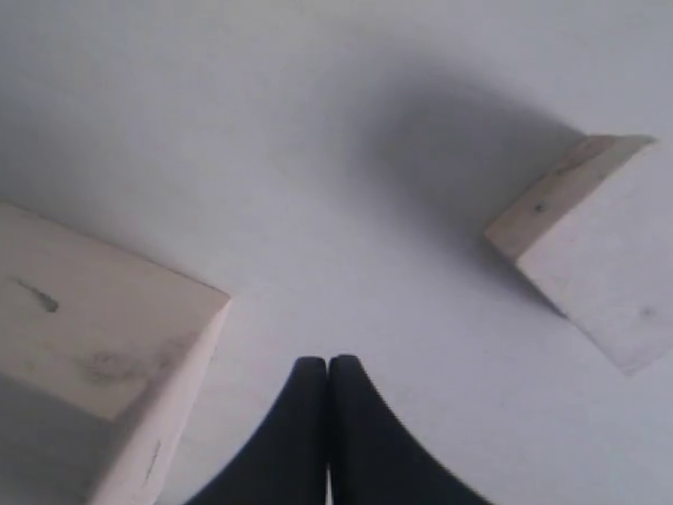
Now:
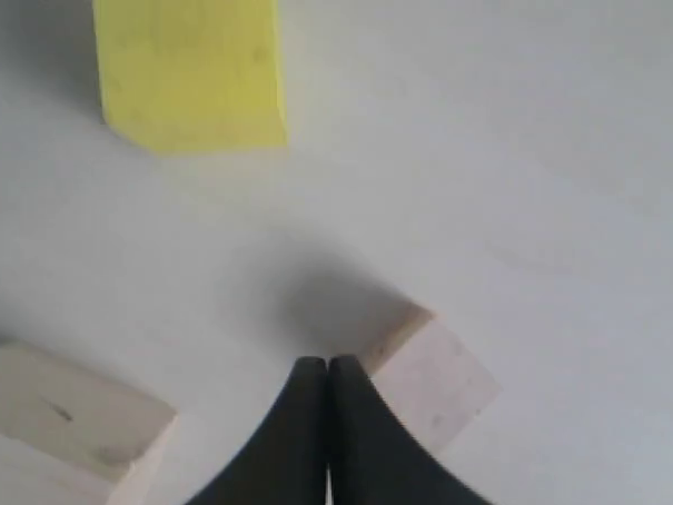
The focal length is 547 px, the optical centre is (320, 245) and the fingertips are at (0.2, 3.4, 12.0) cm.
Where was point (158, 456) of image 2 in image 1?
[207, 353]
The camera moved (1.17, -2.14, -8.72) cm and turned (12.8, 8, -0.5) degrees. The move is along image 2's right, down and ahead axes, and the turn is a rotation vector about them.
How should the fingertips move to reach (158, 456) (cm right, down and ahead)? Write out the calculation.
In image 1: (207, 353)
Lens distortion: small
Corrected for the turn = (207, 353) rotated by (-12.8, -8, 0.5) degrees = (110, 495)
Parallax in x = 110 - 158 = -48 px
Pixels from centre = 110 - 320 = -210 px
Depth = (focal length * move right - pixels from centre * move ahead) / parallax = (547 * 1.17 - (-210) * (-8.72)) / (-48) = (639.99 - 1831.2) / (-48) = -1191.21 / (-48) = 24.8 cm
Right of the camera = (x - centre x) * depth / focal length = (158 - 320) * 24.8 / 547 = -7.3 cm
Down from the camera = (y - centre y) * depth / focal length = (456 - 245) * 24.8 / 547 = 9.6 cm
Offset = (right, down, depth) - fingertips = (-7.3, 9.6, 24.8) - (0.2, 3.4, 12.0) = (-7.5, 6.2, 12.8) cm
Between the fingers? no
